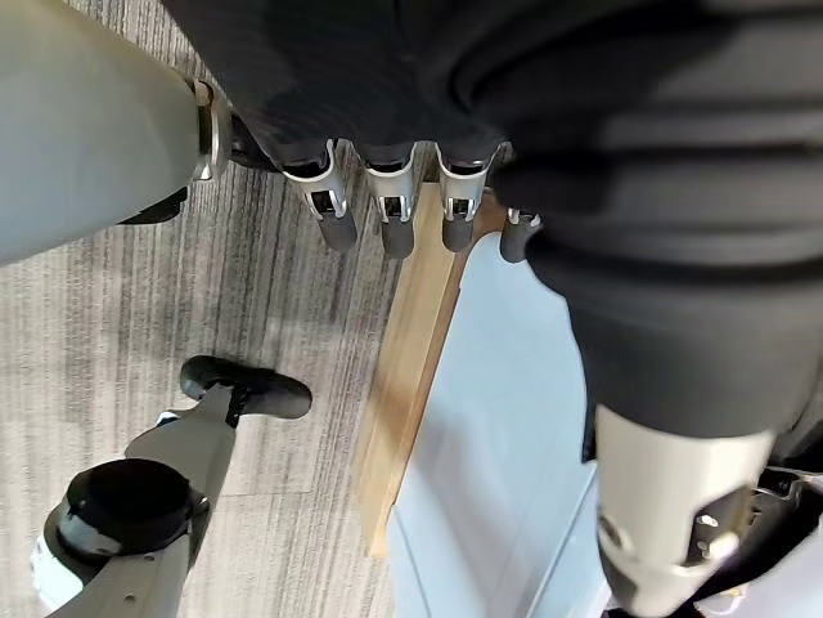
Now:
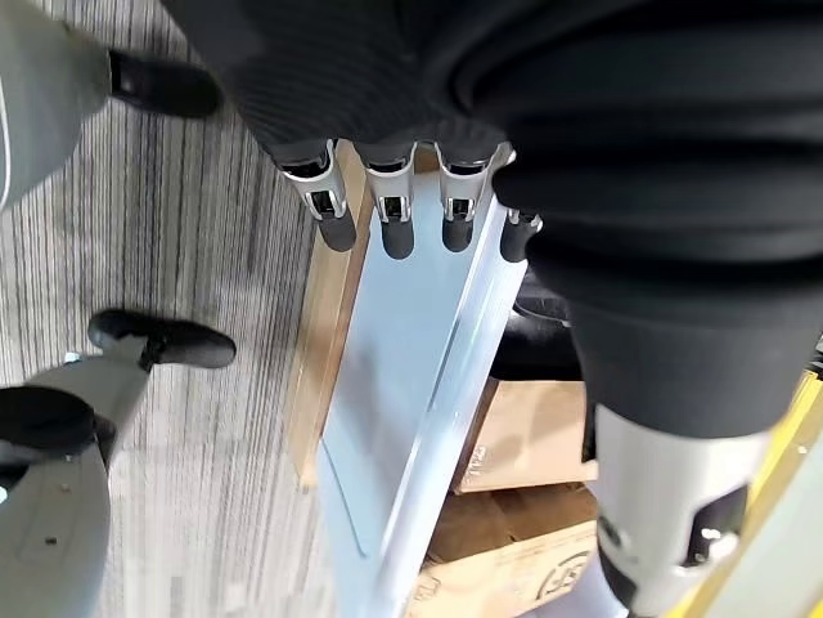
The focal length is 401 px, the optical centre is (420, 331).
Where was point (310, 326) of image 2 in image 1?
[387, 380]
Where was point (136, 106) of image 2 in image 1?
[244, 164]
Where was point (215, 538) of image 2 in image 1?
[274, 594]
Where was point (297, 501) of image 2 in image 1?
[358, 562]
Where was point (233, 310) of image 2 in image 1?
[313, 360]
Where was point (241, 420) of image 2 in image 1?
[310, 472]
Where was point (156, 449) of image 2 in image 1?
[228, 498]
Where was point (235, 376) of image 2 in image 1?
[309, 426]
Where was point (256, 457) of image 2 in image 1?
[321, 512]
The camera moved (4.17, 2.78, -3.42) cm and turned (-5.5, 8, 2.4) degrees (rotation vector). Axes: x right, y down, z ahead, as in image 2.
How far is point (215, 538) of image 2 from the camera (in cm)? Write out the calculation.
Same point in image 1: (274, 594)
Lens distortion: small
Corrected for the turn = (274, 594) rotated by (5.5, -8, -2.4) degrees = (228, 562)
Parallax in y = 562 - 538 = 24 px
Pixels from centre = 562 - 331 = 231 px
Depth = (focal length * move down - pixels from centre * move ahead) / parallax = (401 * 2.78 - 231 * (-3.42)) / 24 = (1114.78 - (-790.02)) / 24 = 1904.8 / 24 = 79.4 cm
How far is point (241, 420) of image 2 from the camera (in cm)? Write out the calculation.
Same point in image 1: (310, 472)
Lens distortion: small
Corrected for the turn = (310, 472) rotated by (5.5, -8, -2.4) degrees = (257, 441)
Parallax in y = 441 - 420 = 21 px
Pixels from centre = 441 - 331 = 110 px
Depth = (focal length * move down - pixels from centre * move ahead) / parallax = (401 * 2.78 - 110 * (-3.42)) / 21 = (1114.78 - (-376.2)) / 21 = 1490.98 / 21 = 71.0 cm
